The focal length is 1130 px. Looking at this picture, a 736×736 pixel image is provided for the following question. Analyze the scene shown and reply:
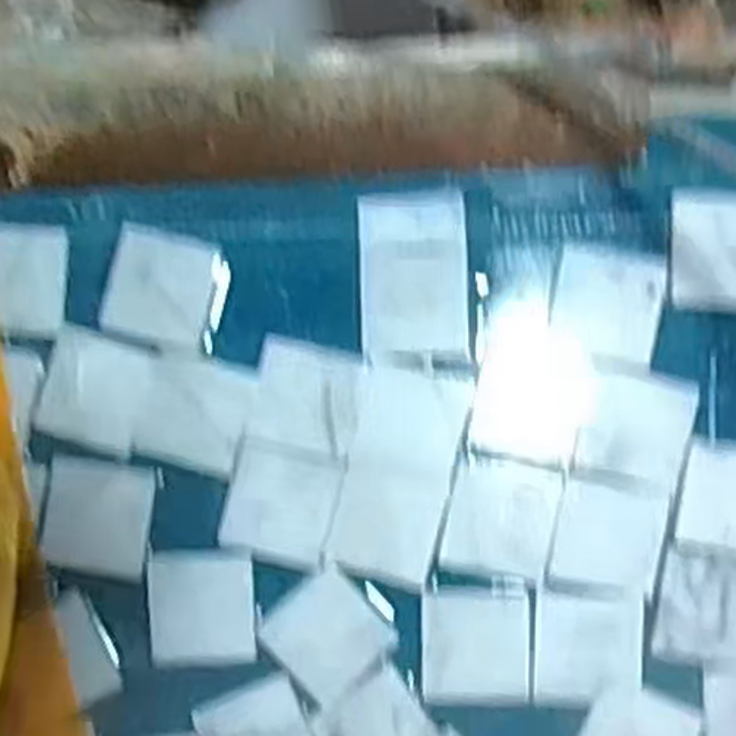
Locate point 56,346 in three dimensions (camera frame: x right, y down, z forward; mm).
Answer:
(-143, -10, 516)

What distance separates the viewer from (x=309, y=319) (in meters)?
0.517

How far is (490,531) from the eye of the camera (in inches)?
20.02

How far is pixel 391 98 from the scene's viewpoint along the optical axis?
0.519 metres

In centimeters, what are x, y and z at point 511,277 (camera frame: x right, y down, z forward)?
(6.4, -4.0, 51.6)

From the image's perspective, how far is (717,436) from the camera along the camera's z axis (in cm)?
52.2

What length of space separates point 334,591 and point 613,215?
209mm

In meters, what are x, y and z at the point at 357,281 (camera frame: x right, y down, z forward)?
(-0.005, -0.039, 0.518)

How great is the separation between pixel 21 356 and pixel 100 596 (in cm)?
11.6

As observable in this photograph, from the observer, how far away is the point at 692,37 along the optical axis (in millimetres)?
579

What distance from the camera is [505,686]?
501mm

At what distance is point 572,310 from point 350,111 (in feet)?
0.440

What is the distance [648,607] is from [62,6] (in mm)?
433

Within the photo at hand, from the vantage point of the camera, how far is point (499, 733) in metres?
0.501

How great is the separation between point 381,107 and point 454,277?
0.272 ft

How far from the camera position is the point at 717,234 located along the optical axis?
20.58 inches

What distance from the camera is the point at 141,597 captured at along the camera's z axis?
0.508 meters

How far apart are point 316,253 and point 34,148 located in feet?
0.453
